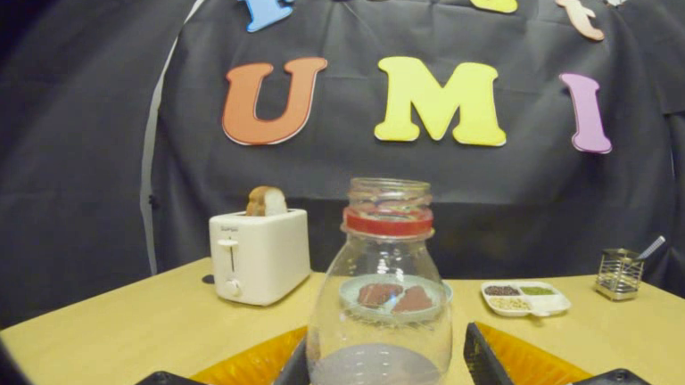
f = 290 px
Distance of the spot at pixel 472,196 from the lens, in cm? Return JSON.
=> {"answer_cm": 65.3}
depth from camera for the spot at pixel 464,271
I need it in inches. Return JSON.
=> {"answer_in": 25.2}
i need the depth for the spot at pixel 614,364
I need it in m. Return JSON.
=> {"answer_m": 0.153}
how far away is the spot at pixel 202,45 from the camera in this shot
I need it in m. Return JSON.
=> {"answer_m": 0.833}
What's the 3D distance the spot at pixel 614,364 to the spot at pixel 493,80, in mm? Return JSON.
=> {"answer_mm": 800}
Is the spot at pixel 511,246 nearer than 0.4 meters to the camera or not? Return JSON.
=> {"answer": false}
